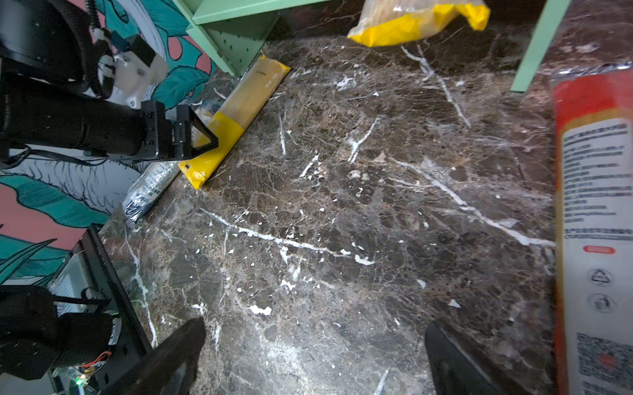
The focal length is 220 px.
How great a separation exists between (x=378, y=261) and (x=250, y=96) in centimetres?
35.1

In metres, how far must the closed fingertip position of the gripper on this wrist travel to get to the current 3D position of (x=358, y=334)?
0.144

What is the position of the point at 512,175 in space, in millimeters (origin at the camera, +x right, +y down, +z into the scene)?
(188, -26, 210)

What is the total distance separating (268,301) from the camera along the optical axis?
0.265 meters

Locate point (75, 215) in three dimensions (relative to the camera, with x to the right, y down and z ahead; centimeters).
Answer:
(-54.7, 2.4, 50.9)

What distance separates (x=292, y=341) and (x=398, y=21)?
0.899ft

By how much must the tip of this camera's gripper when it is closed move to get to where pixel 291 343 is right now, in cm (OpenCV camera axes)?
(-2.2, 8.8, 14.2)

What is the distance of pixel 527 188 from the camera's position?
0.661 ft

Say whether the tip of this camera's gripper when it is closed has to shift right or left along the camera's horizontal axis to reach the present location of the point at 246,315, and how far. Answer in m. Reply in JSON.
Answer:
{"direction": "left", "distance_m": 0.081}

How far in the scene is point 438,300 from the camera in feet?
0.649

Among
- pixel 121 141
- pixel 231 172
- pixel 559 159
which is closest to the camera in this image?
pixel 559 159

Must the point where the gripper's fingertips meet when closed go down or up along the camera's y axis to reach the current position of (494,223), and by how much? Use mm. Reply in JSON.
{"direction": "up", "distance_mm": 34}

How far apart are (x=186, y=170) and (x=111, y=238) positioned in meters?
0.253

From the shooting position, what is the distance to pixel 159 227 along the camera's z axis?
1.358 ft

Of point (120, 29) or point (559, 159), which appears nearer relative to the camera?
point (559, 159)

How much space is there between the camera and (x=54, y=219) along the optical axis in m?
0.484

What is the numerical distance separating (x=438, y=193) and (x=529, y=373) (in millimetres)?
146

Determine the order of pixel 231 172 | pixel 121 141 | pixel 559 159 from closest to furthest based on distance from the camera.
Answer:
pixel 559 159 < pixel 121 141 < pixel 231 172

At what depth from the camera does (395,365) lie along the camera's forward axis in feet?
0.633

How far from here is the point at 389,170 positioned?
26.4 cm

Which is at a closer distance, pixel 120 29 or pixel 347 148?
pixel 347 148

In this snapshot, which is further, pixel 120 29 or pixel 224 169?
pixel 120 29

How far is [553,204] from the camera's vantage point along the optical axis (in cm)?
18.9

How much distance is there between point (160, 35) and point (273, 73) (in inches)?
12.92

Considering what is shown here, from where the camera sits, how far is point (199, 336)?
0.305 ft

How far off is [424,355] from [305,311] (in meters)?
0.117

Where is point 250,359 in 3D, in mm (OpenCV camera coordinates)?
(-71, 163, 249)
